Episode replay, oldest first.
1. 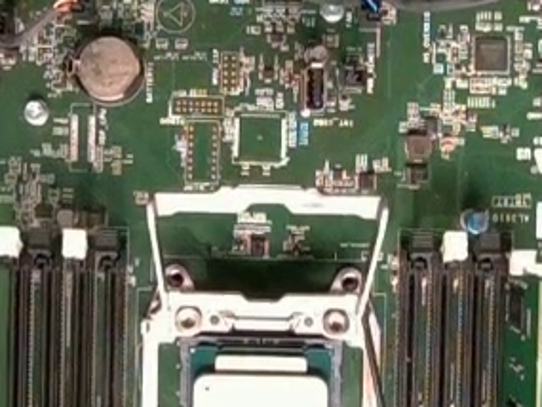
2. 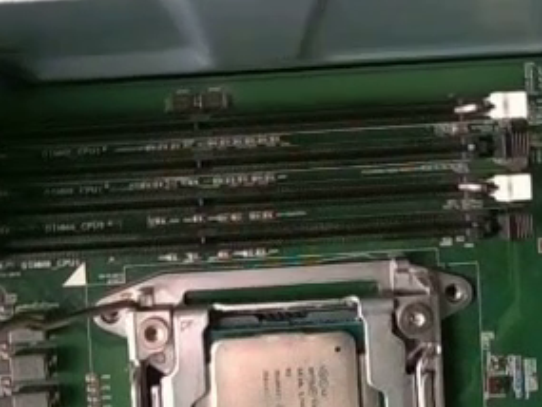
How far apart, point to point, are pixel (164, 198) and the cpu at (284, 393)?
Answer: About 6.0 cm apart.
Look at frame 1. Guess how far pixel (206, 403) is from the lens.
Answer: About 23.7 cm.
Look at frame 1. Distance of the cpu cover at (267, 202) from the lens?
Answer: Roughly 24.1 cm.
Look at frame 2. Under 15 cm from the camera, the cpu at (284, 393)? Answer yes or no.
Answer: No
